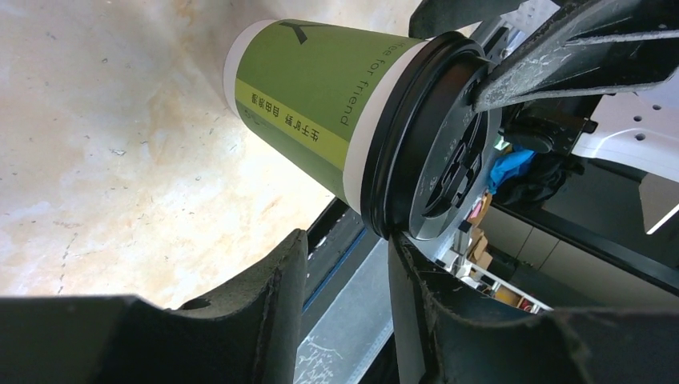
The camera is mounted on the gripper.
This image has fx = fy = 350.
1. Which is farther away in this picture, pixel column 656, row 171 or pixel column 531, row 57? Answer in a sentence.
In this photo, of pixel column 656, row 171 and pixel column 531, row 57, the more distant one is pixel column 656, row 171.
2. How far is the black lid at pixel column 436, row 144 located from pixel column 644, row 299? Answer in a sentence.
Measured point to point, the black lid at pixel column 436, row 144 and pixel column 644, row 299 are 5017 millimeters apart.
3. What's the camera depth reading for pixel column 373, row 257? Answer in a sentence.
Looking through the camera, pixel column 373, row 257 is about 477 millimeters away.
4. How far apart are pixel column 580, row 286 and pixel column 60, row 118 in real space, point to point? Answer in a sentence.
Between pixel column 580, row 286 and pixel column 60, row 118, the distance is 5058 millimeters.
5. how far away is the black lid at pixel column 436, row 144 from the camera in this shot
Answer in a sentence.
The black lid at pixel column 436, row 144 appears at a camera distance of 117 millimeters.
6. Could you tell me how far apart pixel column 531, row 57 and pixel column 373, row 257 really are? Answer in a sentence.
Measured in 3D, the distance from pixel column 531, row 57 to pixel column 373, row 257 is 381 millimeters.
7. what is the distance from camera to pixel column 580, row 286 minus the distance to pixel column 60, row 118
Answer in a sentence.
The camera's distance to pixel column 580, row 286 is greater than its distance to pixel column 60, row 118 by 3960 millimeters.
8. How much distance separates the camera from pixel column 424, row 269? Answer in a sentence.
As far as I can tell, pixel column 424, row 269 is 98 millimeters from the camera.
